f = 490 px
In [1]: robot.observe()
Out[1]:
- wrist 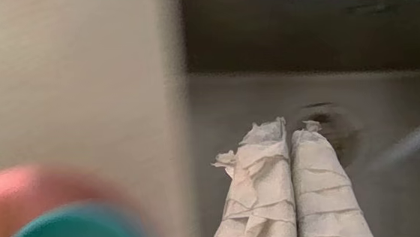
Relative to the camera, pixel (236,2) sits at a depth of 55.0cm.
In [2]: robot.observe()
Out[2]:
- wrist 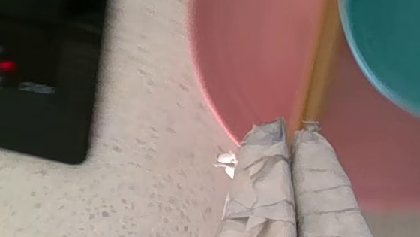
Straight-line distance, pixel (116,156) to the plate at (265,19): 12.3cm.
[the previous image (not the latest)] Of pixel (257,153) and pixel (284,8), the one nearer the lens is pixel (257,153).
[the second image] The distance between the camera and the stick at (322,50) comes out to 25.4cm.
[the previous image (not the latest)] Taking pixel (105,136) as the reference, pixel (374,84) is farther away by 31.8cm.
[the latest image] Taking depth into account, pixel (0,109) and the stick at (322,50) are 21.0cm apart.
